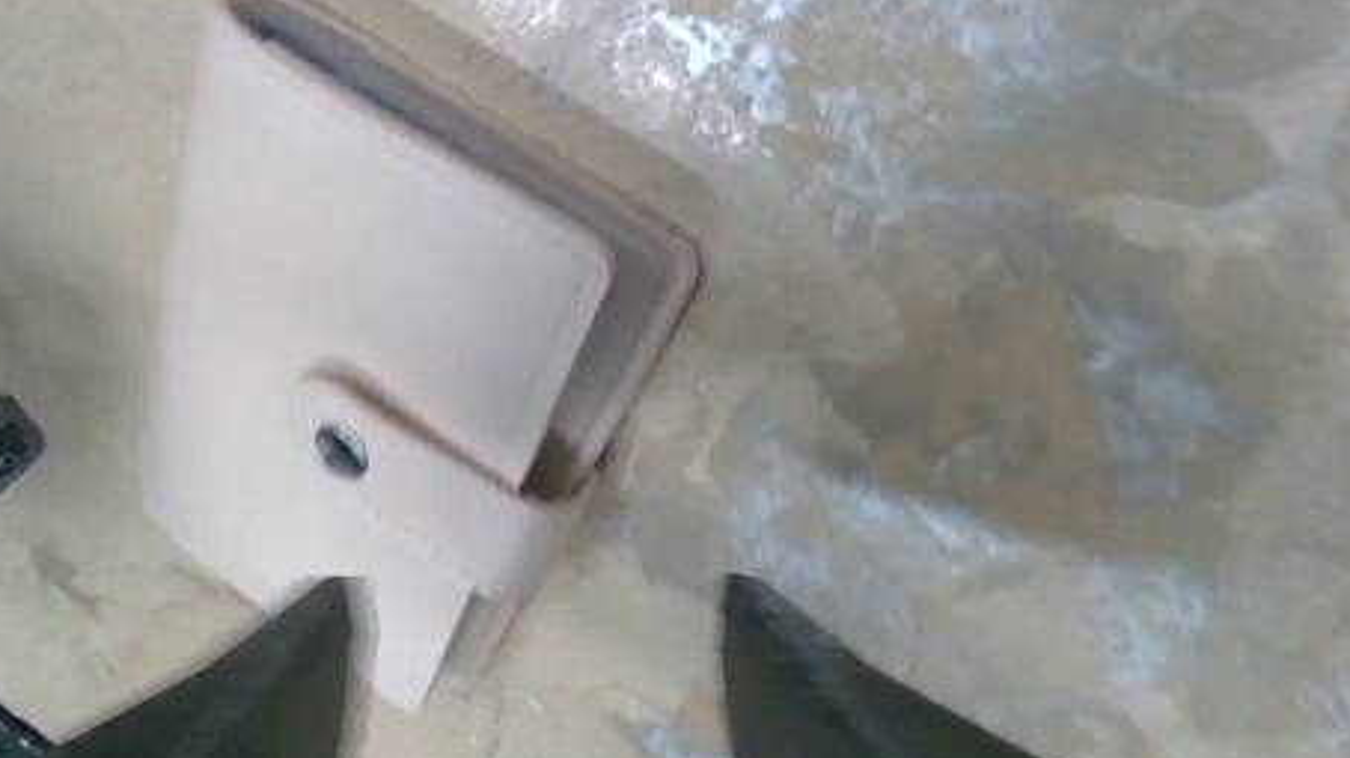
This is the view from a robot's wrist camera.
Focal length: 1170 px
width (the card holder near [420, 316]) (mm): 78
